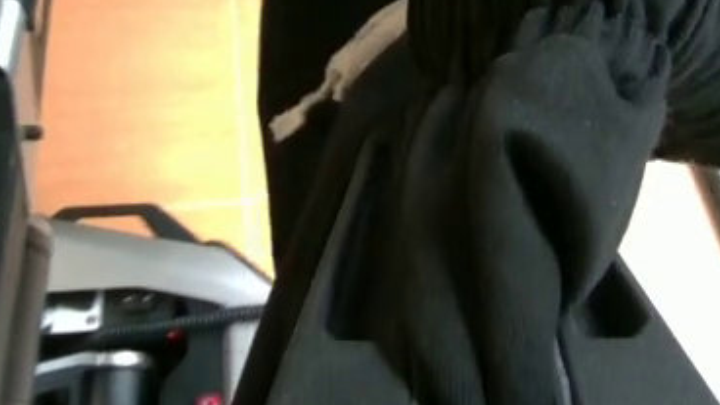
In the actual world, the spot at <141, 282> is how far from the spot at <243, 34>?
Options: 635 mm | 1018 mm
635 mm
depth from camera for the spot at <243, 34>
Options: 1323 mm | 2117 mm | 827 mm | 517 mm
1323 mm
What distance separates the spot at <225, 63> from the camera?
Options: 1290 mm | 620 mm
1290 mm
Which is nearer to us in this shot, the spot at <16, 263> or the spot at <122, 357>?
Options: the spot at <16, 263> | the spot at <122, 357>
the spot at <16, 263>
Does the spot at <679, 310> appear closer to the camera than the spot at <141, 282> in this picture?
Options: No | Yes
No
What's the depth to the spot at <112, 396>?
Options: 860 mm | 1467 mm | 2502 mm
860 mm
